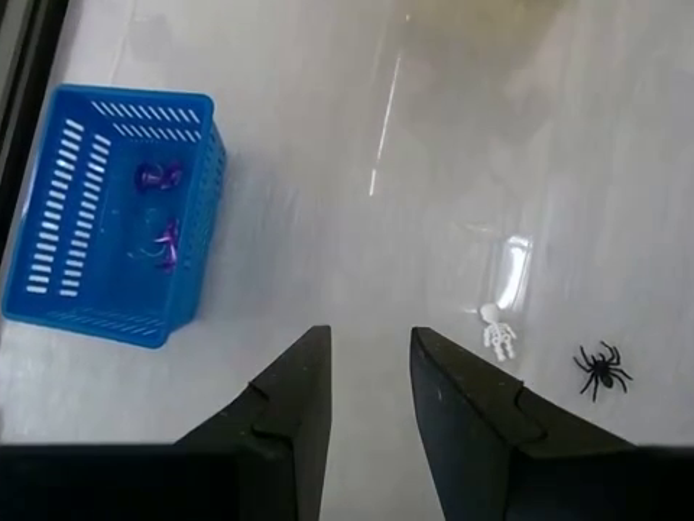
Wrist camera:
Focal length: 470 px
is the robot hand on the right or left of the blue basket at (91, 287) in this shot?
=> right
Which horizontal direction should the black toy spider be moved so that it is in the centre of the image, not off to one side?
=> left
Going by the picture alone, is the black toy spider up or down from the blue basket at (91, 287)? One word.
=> down
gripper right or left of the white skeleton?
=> left
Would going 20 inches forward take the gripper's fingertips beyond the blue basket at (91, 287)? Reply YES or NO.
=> YES.
